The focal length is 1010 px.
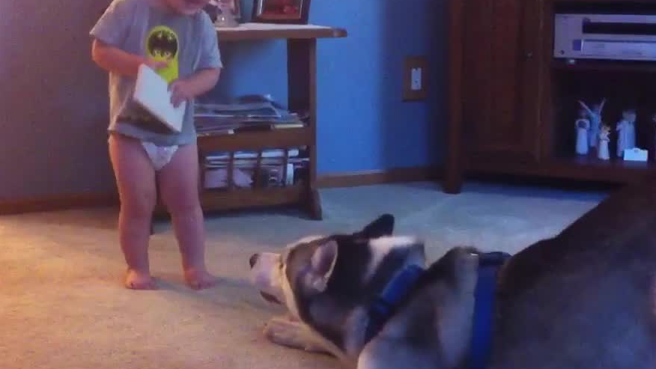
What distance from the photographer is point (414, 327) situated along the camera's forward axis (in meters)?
1.60

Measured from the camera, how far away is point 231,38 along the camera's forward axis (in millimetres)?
2977

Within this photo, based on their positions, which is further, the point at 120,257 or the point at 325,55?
the point at 325,55

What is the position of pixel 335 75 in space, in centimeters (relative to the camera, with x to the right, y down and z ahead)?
(3, -39, 365)

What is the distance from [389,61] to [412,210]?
687mm

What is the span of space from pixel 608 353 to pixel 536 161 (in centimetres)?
206

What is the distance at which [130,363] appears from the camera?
1.97 meters

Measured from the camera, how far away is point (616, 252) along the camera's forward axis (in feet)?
4.94

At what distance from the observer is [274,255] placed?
6.22 ft

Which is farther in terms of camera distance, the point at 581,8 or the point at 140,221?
the point at 581,8

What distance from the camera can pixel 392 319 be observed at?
63.6 inches

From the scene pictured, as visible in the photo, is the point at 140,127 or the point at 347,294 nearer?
the point at 347,294

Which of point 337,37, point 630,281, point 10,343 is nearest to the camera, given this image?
point 630,281

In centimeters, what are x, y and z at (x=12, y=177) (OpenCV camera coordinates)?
(-103, -2, 323)

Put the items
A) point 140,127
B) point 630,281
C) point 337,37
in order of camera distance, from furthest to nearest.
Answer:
point 337,37, point 140,127, point 630,281

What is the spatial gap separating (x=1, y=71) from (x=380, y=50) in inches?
53.1

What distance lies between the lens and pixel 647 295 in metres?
1.47

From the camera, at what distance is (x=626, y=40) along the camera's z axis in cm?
338

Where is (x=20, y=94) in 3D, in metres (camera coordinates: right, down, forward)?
(-0.99, -0.29, 3.20)

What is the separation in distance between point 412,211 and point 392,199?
21cm

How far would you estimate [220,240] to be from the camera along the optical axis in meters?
2.92

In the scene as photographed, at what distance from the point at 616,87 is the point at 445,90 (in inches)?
24.8

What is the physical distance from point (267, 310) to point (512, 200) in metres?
1.38
